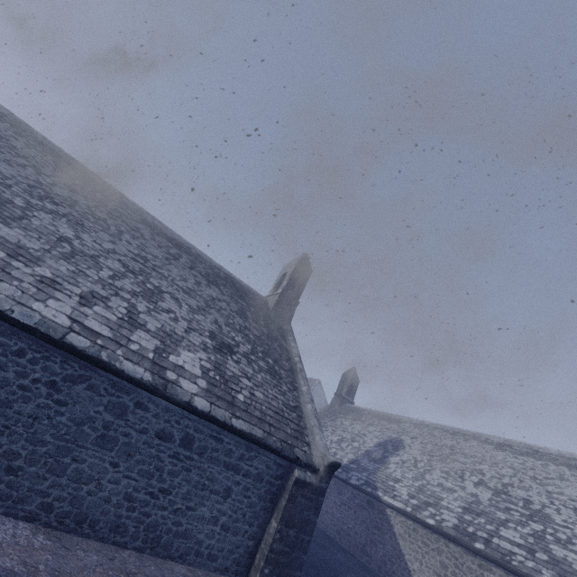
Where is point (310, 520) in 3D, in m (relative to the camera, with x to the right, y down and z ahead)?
(0.60, 6.28, 7.80)

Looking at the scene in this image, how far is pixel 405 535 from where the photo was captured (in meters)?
13.6

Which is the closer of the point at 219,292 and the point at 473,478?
the point at 219,292

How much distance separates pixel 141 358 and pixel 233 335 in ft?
13.1

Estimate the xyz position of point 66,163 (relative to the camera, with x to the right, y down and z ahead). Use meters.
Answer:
(-9.07, -5.10, 11.77)

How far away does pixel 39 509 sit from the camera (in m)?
5.32

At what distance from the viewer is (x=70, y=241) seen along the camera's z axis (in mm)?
8172

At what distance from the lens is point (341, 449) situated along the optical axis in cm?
2105

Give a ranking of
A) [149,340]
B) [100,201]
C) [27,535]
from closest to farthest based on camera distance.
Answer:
1. [27,535]
2. [149,340]
3. [100,201]

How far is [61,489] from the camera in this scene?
554 cm

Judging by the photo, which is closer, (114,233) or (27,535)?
(27,535)

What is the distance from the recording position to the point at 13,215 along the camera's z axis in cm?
738

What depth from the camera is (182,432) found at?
6.84m

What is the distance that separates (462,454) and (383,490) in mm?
5829

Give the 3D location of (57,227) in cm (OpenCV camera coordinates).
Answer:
(-656, -173, 819)

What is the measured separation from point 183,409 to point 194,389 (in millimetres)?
524

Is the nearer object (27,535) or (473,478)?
(27,535)

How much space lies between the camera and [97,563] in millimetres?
5078

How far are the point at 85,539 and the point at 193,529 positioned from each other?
2141mm

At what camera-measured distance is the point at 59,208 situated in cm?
888

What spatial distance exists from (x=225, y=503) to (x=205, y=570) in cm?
131

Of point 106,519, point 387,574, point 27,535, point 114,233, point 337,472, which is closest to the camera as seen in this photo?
point 27,535

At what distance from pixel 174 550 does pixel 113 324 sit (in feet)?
17.2
